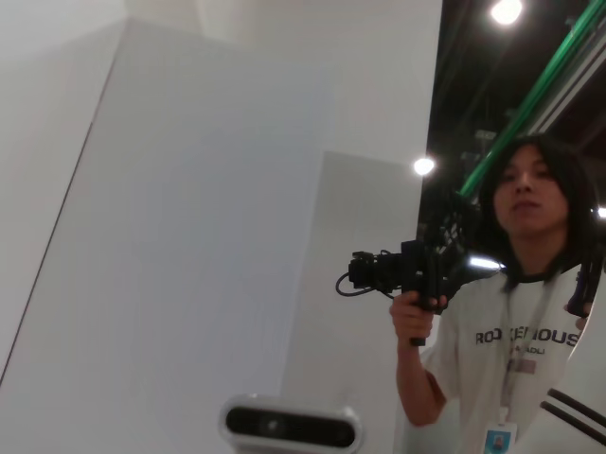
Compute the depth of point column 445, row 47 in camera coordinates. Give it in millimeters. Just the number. 3922
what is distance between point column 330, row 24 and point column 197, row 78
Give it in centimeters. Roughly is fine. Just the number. 140
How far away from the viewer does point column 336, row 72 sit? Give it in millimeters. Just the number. 2181
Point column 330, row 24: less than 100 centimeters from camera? no
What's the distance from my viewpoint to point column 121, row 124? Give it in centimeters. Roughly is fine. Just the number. 97
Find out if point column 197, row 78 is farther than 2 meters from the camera no
